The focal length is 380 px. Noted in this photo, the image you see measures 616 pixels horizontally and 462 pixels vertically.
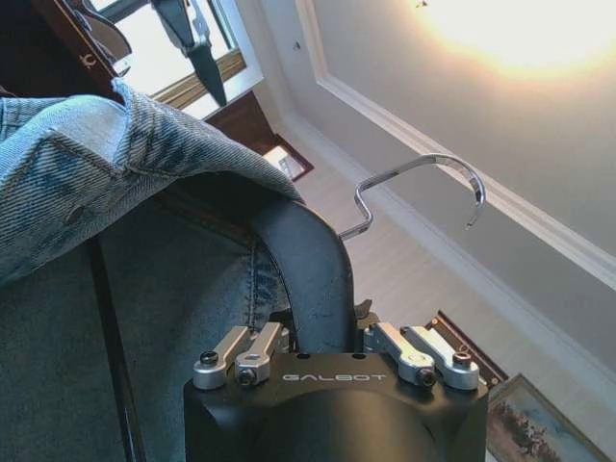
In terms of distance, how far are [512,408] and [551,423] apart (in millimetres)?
233

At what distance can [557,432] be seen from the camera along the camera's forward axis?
2434 mm

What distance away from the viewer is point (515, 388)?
2.629 meters

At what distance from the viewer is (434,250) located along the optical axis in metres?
3.339

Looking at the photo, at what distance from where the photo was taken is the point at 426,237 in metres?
3.387

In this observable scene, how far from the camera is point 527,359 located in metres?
2.714

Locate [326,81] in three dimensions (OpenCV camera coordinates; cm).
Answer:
(20.2, -131.8, 325.8)

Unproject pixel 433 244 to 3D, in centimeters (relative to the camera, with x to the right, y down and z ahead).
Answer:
(115.8, 10.6, 334.5)

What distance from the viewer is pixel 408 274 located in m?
3.312

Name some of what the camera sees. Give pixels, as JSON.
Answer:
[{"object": "clothes hanger", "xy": [314, 269]}]

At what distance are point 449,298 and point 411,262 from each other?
1.506ft

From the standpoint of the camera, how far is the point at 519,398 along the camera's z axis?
259.2 cm

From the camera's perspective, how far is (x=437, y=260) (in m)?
3.310
